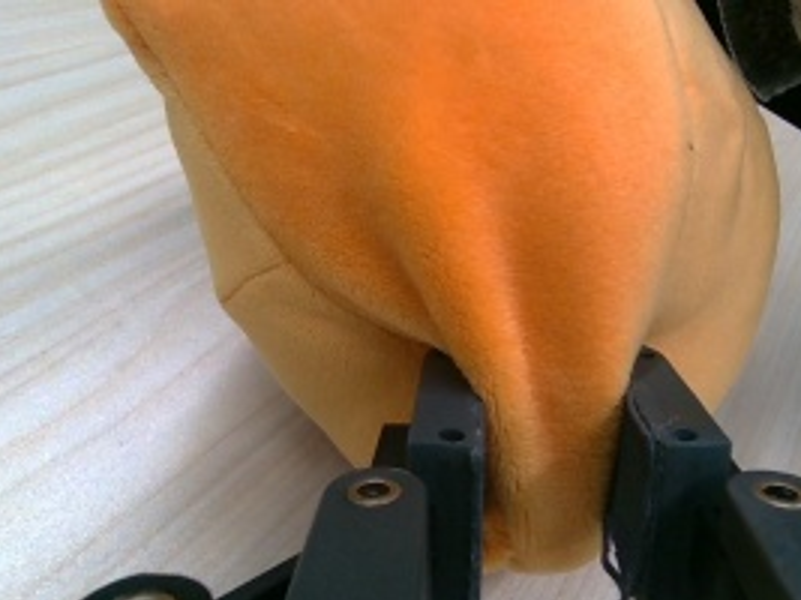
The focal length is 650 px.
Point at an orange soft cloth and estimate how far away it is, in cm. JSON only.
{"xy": [481, 166], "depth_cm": 7.9}
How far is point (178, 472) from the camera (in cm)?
14.0
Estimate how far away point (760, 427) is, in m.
0.21
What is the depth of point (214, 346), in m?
0.16
